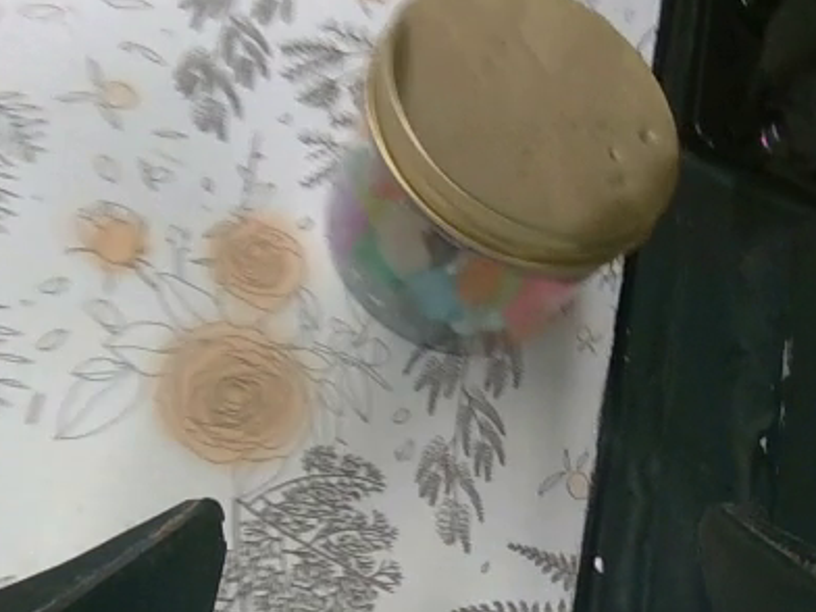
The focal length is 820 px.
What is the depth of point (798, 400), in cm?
29.3
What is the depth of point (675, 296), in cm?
29.1
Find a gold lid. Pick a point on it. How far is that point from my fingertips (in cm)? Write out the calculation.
Where the fingertips would meet: at (461, 522), depth ≈ 14.9 cm
Gold lid: at (519, 119), depth ≈ 19.8 cm
Forward = object depth - fingertip depth = 19.8 - 14.9 = 4.9 cm
Right of the fingertips ≈ 1.4 cm
Down from the fingertips ≈ -9.2 cm
Distance = √(forward² + right² + down²) = √(4.9² + 1.4² + (-9.2)²) = 10.5 cm
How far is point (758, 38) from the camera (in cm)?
34.7
